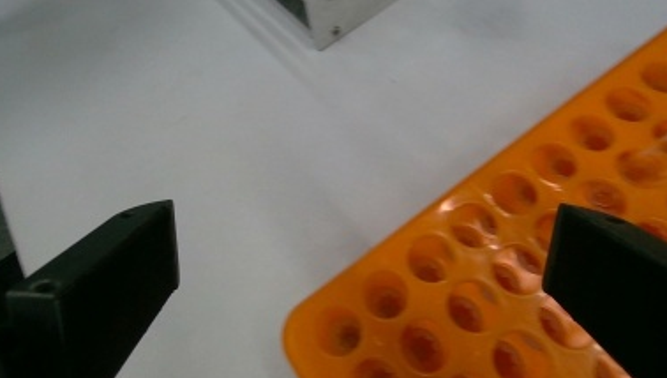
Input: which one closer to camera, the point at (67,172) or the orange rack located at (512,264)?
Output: The orange rack located at (512,264) is nearer.
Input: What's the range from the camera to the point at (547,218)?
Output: That's 153 millimetres.
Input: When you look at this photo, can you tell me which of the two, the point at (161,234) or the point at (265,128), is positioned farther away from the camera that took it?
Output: The more distant is the point at (265,128).
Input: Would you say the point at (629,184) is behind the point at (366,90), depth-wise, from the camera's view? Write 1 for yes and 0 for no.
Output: 0
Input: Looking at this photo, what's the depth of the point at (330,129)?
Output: Somewhere near 243 millimetres.
